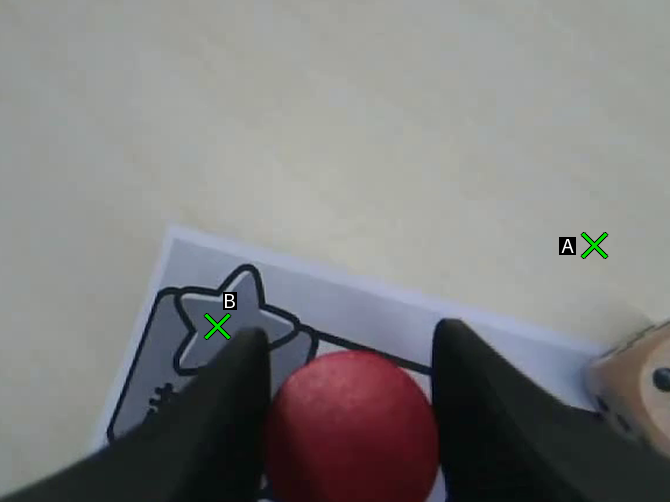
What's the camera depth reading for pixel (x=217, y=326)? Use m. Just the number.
0.180
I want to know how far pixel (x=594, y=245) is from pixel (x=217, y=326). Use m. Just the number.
0.116
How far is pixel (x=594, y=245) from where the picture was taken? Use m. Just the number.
0.170
